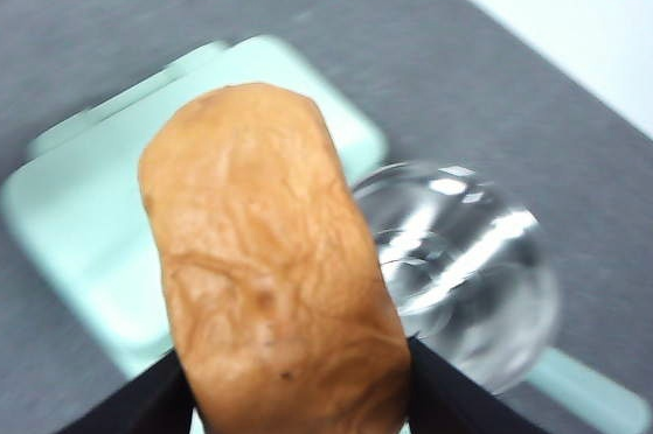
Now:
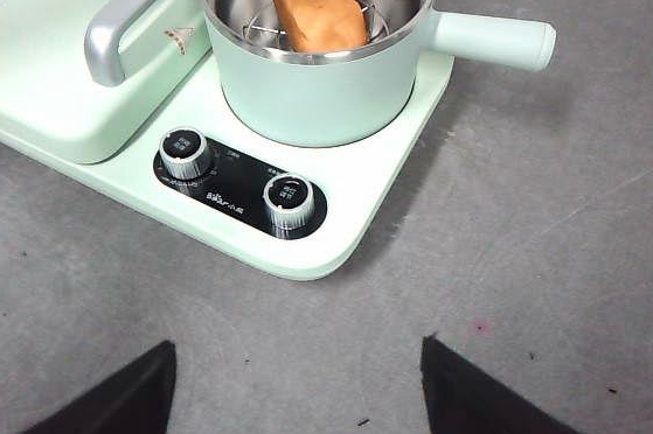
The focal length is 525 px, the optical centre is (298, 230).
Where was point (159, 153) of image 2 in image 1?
hidden
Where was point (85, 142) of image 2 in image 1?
[139, 349]
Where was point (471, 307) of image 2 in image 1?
out of view
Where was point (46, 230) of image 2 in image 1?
[64, 380]
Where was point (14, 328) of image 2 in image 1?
out of view
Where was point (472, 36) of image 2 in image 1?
[568, 385]
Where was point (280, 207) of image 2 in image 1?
out of view
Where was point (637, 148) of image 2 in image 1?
out of view
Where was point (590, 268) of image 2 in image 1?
out of view
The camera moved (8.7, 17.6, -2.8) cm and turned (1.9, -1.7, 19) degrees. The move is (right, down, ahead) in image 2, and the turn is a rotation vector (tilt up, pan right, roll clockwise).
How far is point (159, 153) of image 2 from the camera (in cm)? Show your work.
Same point in image 1: hidden, so can't triangulate
Depth by eye ≈ 38.3 cm
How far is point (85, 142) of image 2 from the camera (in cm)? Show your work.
Same point in image 1: (139, 349)
Lens distortion: small
Corrected for the turn = (139, 349) rotated by (-1.9, 1.7, -19) degrees = (204, 409)
Parallax in y = 409 - 142 = 267 px
Pixels from centre = 409 - 230 = 179 px
Depth = (focal length × move down - pixels from centre × move ahead) / parallax = (525 × 17.6 - 179 × (-2.8)) / 267 = (9240 - (-501.2)) / 267 = 9741.2 / 267 = 36.5 cm
